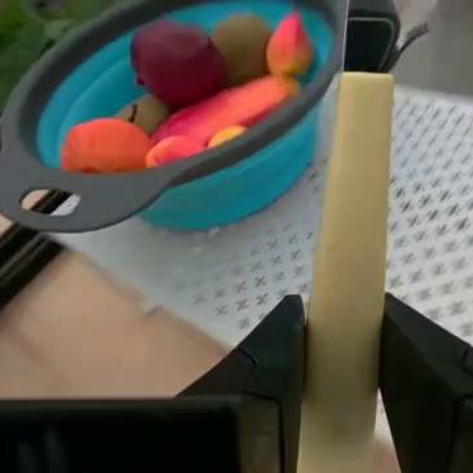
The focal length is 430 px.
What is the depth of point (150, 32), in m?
0.250
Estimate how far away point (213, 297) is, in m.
0.231
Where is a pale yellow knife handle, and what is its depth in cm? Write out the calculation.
Pixel: (348, 277)
Edges: (314, 271), (383, 275)
Size in the image = √((383 - 314)² + (275 - 271)²) = 69 px
Physical size ≈ 1.5 cm
Distance = focal length · physical size / size in the image = 430 · 1.5 / 69 = 9.3 cm
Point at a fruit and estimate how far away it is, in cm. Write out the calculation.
Pixel: (105, 143)
Edges: (63, 145), (150, 145)
Size in the image = 150 - 63 = 87 px
Physical size ≈ 4.0 cm
Distance = focal length · physical size / size in the image = 430 · 4.0 / 87 = 19.8 cm
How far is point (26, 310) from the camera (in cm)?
43.3
